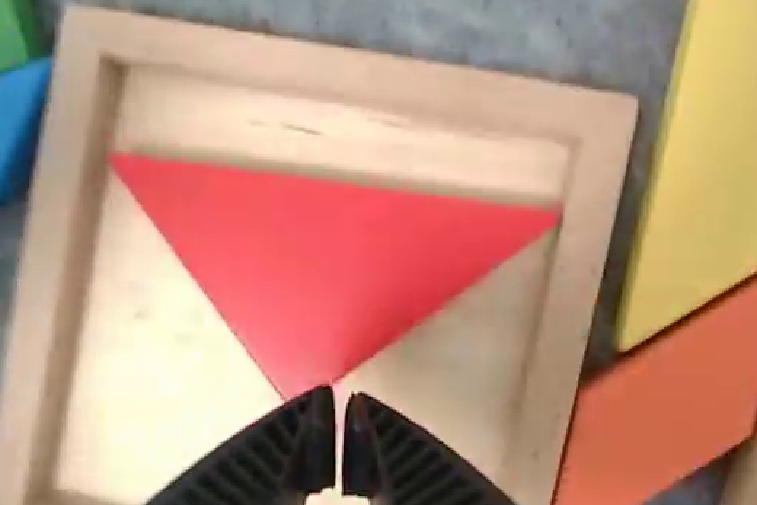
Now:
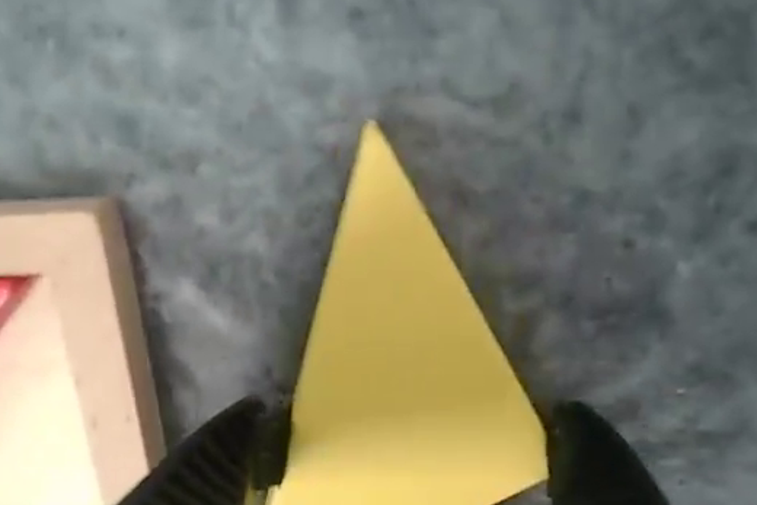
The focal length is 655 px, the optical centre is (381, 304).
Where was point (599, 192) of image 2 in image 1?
out of view
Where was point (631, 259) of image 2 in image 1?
out of view
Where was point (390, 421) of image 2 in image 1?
[733, 242]
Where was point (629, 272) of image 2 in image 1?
out of view
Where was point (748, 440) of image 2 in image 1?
out of view
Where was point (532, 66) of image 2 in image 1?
out of view
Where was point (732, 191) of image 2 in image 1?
out of view
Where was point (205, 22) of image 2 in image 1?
out of view
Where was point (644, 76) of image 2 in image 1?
out of view
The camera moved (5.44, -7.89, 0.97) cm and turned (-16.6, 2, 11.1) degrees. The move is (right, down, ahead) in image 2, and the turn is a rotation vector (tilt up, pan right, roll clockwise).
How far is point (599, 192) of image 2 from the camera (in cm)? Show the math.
Same point in image 1: out of view, so can't triangulate
Depth by eye ≈ 10.2 cm
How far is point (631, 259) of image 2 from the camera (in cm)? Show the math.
Same point in image 1: out of view, so can't triangulate
Depth by eye ≈ 10.6 cm
